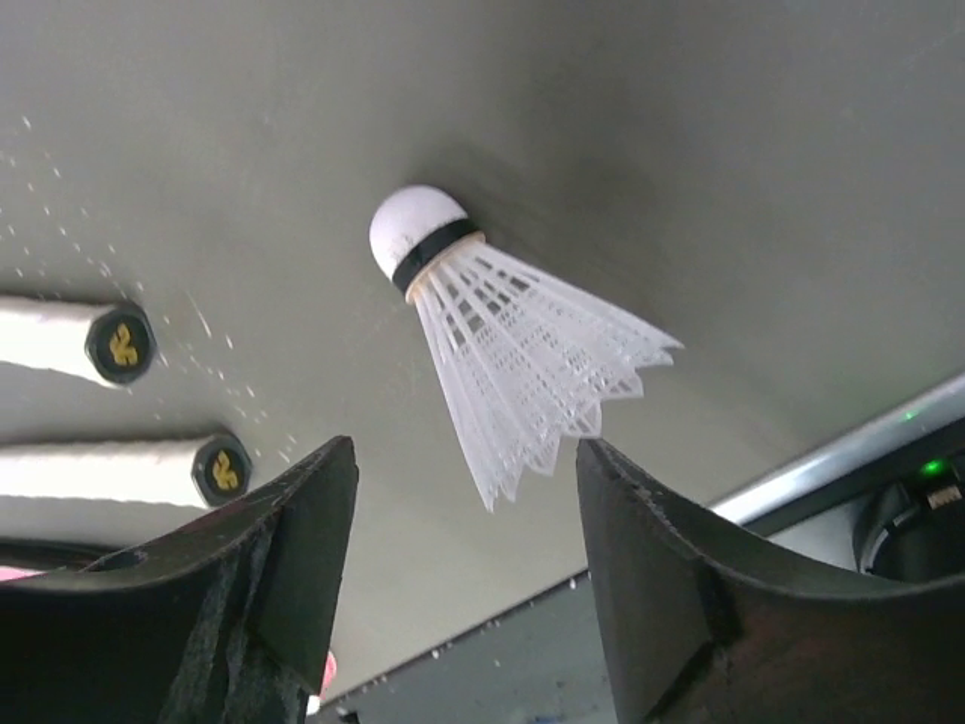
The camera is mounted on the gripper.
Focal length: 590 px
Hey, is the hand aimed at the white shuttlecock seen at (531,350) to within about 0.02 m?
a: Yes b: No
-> b
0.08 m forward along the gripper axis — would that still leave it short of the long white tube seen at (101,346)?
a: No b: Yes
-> a
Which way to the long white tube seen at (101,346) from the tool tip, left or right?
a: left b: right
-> a
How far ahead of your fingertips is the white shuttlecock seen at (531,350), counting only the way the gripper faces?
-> 0.009 m
